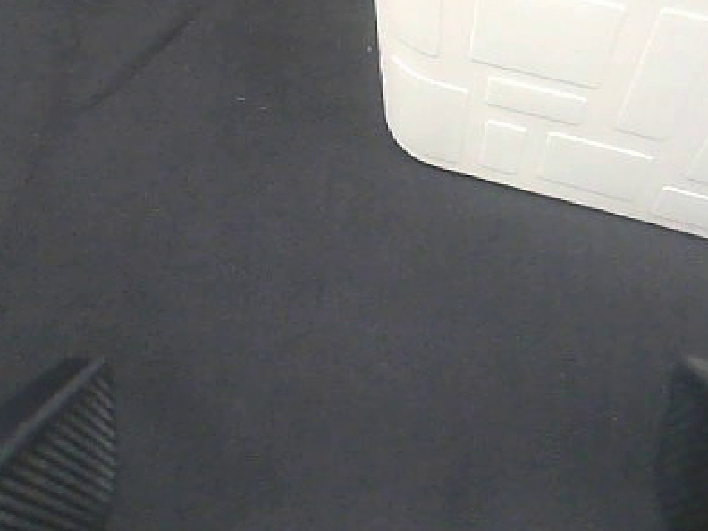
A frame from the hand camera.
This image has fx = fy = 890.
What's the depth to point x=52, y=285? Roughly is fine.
37cm.
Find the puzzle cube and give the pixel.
The camera can't see the puzzle cube from here.
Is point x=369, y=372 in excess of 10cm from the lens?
Yep.
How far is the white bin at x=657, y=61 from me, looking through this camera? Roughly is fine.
29cm.
